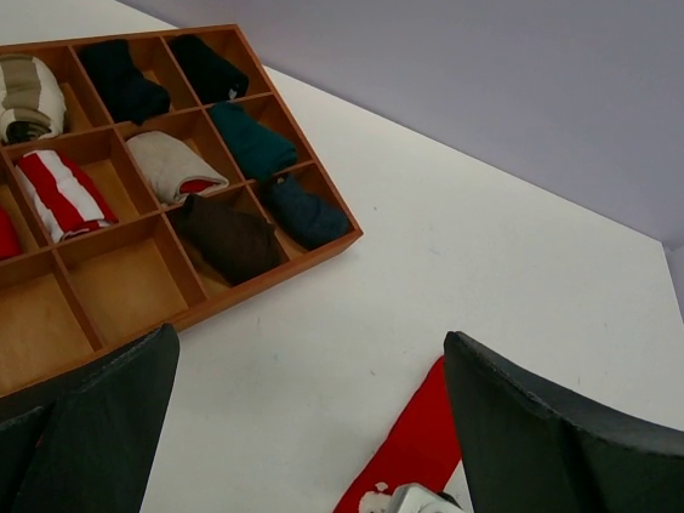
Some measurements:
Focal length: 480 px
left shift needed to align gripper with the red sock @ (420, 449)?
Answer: no
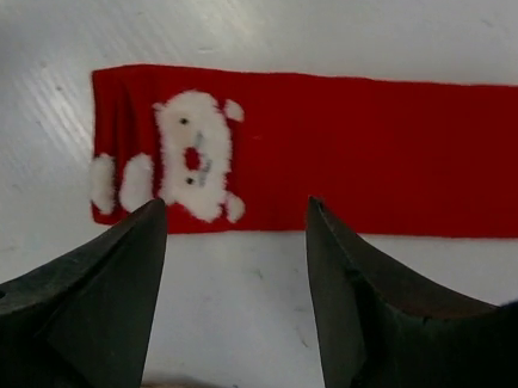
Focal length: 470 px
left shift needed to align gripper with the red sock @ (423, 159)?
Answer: no
